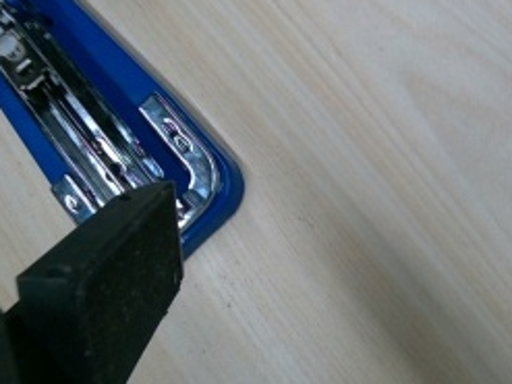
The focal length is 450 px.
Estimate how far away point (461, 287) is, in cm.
15.5
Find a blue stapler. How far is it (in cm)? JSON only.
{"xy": [112, 138], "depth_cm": 16.1}
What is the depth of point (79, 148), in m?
0.161
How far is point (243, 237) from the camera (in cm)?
16.7
